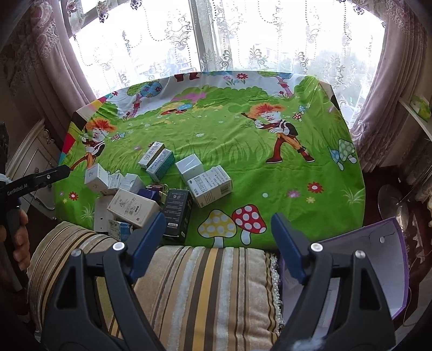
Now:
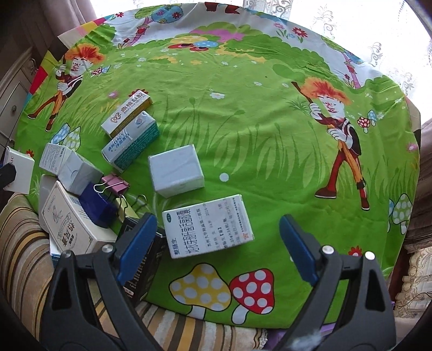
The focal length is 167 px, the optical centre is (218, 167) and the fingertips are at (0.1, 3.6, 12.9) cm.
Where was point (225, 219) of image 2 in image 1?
[215, 175]
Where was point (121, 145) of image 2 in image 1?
[157, 164]
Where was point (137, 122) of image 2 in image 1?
[163, 153]
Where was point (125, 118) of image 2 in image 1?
[153, 156]
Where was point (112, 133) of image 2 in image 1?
[148, 164]
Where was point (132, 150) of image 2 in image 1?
[163, 168]
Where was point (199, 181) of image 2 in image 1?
[200, 166]
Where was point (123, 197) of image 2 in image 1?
[163, 190]
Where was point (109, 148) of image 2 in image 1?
[150, 167]
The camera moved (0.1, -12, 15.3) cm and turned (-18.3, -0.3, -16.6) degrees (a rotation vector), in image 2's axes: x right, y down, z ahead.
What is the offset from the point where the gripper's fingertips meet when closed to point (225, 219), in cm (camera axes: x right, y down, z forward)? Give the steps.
Same point in image 1: (215, 175)
Lens distortion: small
With the camera's turn undone = (215, 175) rotated by (18.3, 0.3, 16.6) degrees = (221, 120)
Parallax in y = 120 - 219 = -99 px
Pixels from centre = 120 - 167 = -47 px
Depth = (focal length · move down - pixels from centre · move ahead) / parallax = (167 · (-12) - (-47) · 15.3) / (-99) = (-2004 - (-719.1)) / (-99) = -1284.9 / (-99) = 13.0 cm
Right of the camera ≈ 0.5 cm
Down from the camera ≈ 4.2 cm
Offset = (right, down, depth) - fingertips = (0.5, 4.2, 13.0) - (0.1, 3.6, 12.9) = (0.4, 0.6, 0.1) cm
Between the fingers? yes
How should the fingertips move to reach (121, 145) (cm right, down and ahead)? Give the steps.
Same point in image 1: (157, 164)
Lens distortion: significant, but it mostly cancels in the depth
With the camera's turn undone = (157, 164) rotated by (18.3, 0.3, 16.6) degrees = (165, 90)
Parallax in y = 90 - 145 = -55 px
Pixels from centre = 90 - 167 = -77 px
Depth = (focal length · move down - pixels from centre · move ahead) / parallax = (167 · (-12) - (-77) · 15.3) / (-55) = (-2004 - (-1178.1)) / (-55) = -825.9 / (-55) = 15.0 cm
Right of the camera ≈ -10.1 cm
Down from the camera ≈ -2.3 cm
Offset = (right, down, depth) - fingertips = (-10.1, -2.3, 15.0) - (0.1, 3.6, 12.9) = (-10.2, -5.9, 2.1) cm
Between the fingers? no
